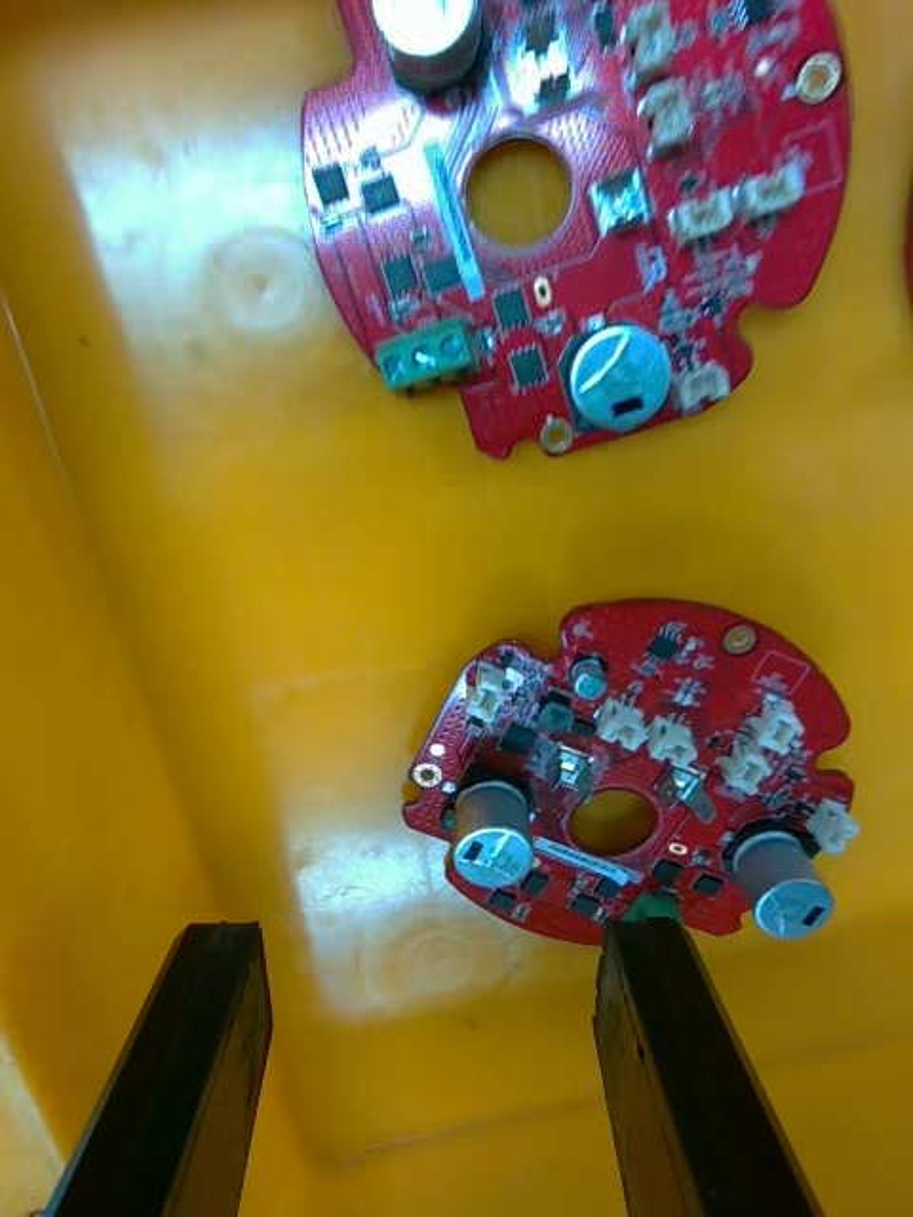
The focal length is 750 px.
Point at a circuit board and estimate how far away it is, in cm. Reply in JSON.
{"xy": [626, 799], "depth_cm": 16.8}
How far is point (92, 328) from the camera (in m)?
0.14
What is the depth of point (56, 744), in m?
0.13
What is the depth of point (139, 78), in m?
0.13
